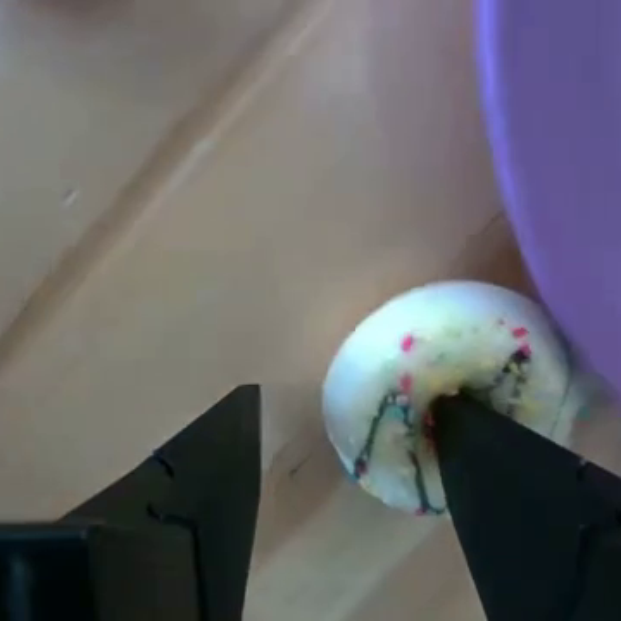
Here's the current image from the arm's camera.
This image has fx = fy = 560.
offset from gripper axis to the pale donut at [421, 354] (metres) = right by 0.012 / up by 0.012
